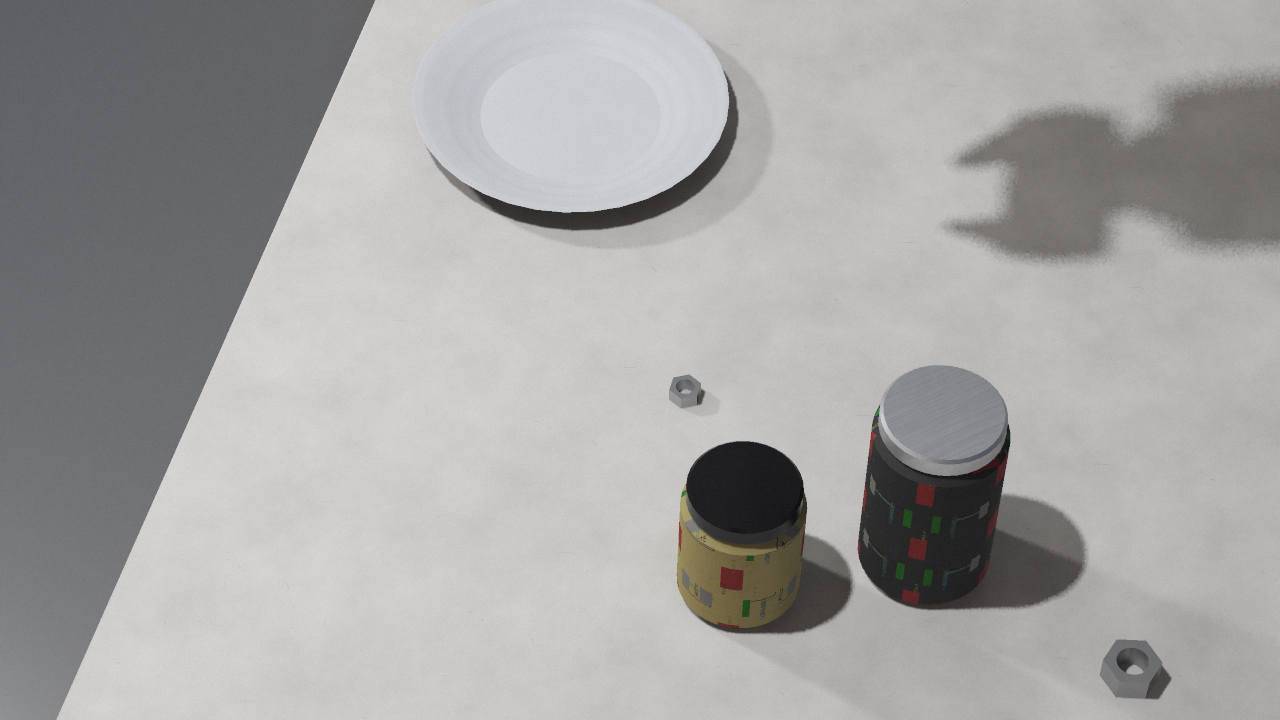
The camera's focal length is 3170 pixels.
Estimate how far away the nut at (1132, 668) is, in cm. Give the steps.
True size ≈ 3.6 cm
Opposite edges: (1101, 667), (1160, 670)
Size in pixels = sqrt((1160 - 1101)^2 + (670 - 667)^2) = 59 px
Depth = focal length * true size / size in pixels = 3170 * 3.6 / 59 = 193.4 cm
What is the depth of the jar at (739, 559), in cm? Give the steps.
True size ≈ 12.0 cm
Opposite edges: (736, 627), (747, 441)
Size in pixels = sqrt((747 - 736)^2 + (627 - 441)^2) = 186 px
Depth = focal length * true size / size in pixels = 3170 * 12.0 / 186 = 204.5 cm
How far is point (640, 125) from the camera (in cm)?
227.4
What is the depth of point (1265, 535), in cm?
205.2
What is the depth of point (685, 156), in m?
2.24
